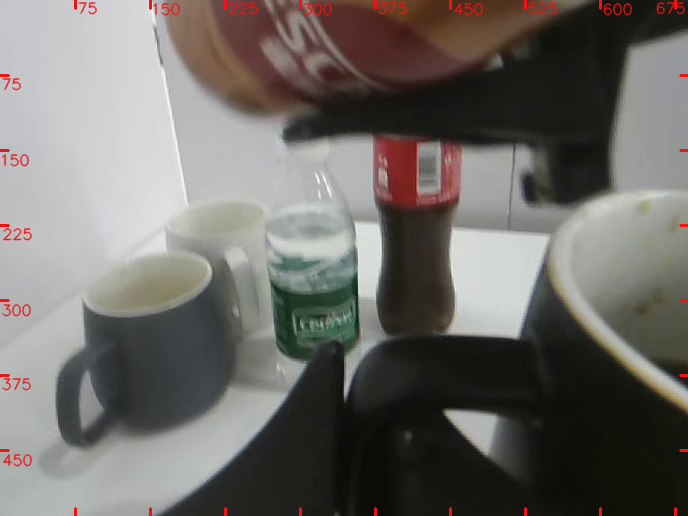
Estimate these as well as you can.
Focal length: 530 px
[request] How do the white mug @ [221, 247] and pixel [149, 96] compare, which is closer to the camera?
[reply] the white mug @ [221, 247]
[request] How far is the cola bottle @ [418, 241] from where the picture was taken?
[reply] 0.380 m
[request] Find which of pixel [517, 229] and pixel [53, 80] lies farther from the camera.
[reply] pixel [517, 229]
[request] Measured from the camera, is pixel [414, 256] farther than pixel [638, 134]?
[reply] no
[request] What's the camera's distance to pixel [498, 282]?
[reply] 0.487 m
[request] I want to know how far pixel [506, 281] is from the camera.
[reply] 0.488 m
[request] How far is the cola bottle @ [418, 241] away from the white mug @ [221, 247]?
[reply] 0.145 m
